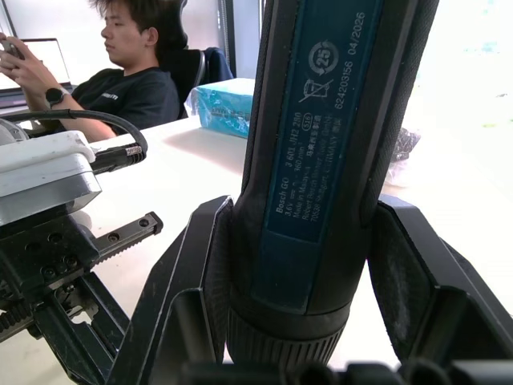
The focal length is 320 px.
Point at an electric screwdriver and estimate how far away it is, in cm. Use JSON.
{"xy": [339, 62], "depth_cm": 6.1}
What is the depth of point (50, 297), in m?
0.138
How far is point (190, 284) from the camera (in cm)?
6.0
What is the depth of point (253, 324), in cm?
8.5
